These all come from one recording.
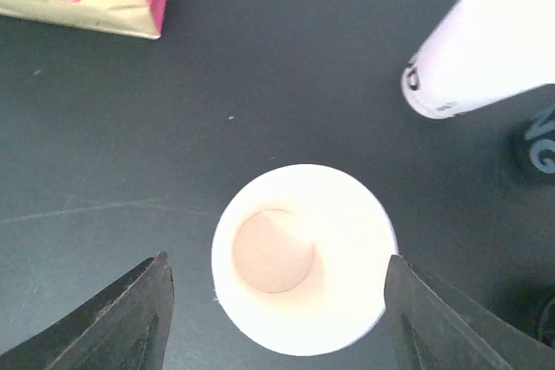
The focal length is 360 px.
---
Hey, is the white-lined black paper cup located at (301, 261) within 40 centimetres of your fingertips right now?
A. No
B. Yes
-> B
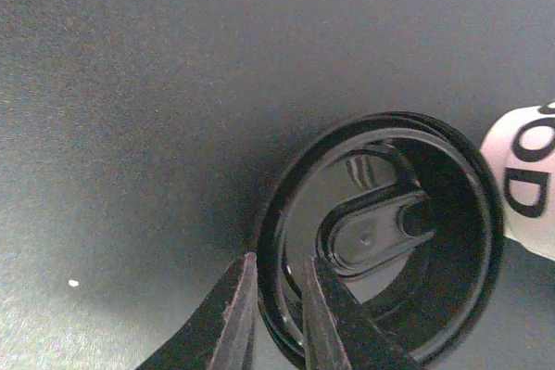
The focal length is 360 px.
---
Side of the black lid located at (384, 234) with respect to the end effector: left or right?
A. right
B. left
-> A
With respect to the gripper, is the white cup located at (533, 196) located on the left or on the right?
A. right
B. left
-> A
